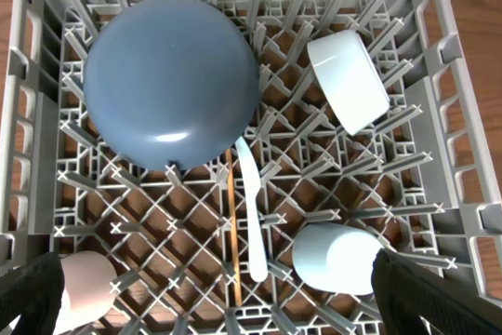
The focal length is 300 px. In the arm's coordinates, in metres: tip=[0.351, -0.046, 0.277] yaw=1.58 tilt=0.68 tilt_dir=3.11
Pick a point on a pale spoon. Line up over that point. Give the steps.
Pale spoon: pixel (251, 219)
Where the gripper would land: (212, 252)
Error right in the image ≈ 0.044 m
Error up in the image ≈ 0.039 m
Image right, in the arm's axes = (cos(yaw), sin(yaw)) = (cos(1.58), sin(1.58)) = (-0.009, 1.000)
Image up, in the arm's axes = (-sin(yaw), cos(yaw)) = (-1.000, -0.009)
Move = error right × image right + error up × image up = 0.044 × (-0.009, 1.000) + 0.039 × (-1.000, -0.009) = (-0.039, 0.044) m
Target = tip + move = (0.351, -0.046) + (-0.039, 0.044) = (0.312, -0.002) m
Distance to move = √((-0.039)² + 0.044²) = 0.059 m
Lined up before the move (within 0.02 m)? 0.059 ≥ 0.02, so no
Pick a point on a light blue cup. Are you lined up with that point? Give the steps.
Light blue cup: pixel (336, 259)
Where the gripper would land: (212, 252)
Error right in the image ≈ 0.109 m
Error up in the image ≈ -0.002 m
Image right, in the arm's axes = (cos(yaw), sin(yaw)) = (cos(1.58), sin(1.58)) = (-0.009, 1.000)
Image up, in the arm's axes = (-sin(yaw), cos(yaw)) = (-1.000, -0.009)
Move = error right × image right + error up × image up = 0.109 × (-0.009, 1.000) + (-0.002) × (-1.000, -0.009) = (0.001, 0.109) m
Target = tip + move = (0.351, -0.046) + (0.001, 0.109) = (0.352, 0.063) m
Distance to move = √(0.001² + 0.109²) = 0.109 m
Lined up (within 0.02 m)? 0.109 ≥ 0.02, so no
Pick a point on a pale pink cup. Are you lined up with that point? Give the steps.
Pale pink cup: pixel (84, 285)
Where the gripper would land: (212, 252)
Error right in the image ≈ -0.121 m
Error up in the image ≈ -0.029 m
Image right, in the arm's axes = (cos(yaw), sin(yaw)) = (cos(1.58), sin(1.58)) = (-0.009, 1.000)
Image up, in the arm's axes = (-sin(yaw), cos(yaw)) = (-1.000, -0.009)
Move = error right × image right + error up × image up = -0.121 × (-0.009, 1.000) + (-0.029) × (-1.000, -0.009) = (0.030, -0.121) m
Target = tip + move = (0.351, -0.046) + (0.030, -0.121) = (0.381, -0.167) m
Distance to move = √(0.030² + (-0.121)²) = 0.125 m
Lined up (within 0.02 m)? 0.125 ≥ 0.02, so no
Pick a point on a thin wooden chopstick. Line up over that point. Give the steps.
Thin wooden chopstick: pixel (232, 247)
Where the gripper would land: (212, 252)
Error right in the image ≈ 0.023 m
Error up in the image ≈ 0.007 m
Image right, in the arm's axes = (cos(yaw), sin(yaw)) = (cos(1.58), sin(1.58)) = (-0.009, 1.000)
Image up, in the arm's axes = (-sin(yaw), cos(yaw)) = (-1.000, -0.009)
Move = error right × image right + error up × image up = 0.023 × (-0.009, 1.000) + 0.007 × (-1.000, -0.009) = (-0.007, 0.023) m
Target = tip + move = (0.351, -0.046) + (-0.007, 0.023) = (0.344, -0.023) m
Distance to move = √((-0.007)² + 0.023²) = 0.024 m
Lined up before the move (within 0.02 m)? 0.024 ≥ 0.02, so no
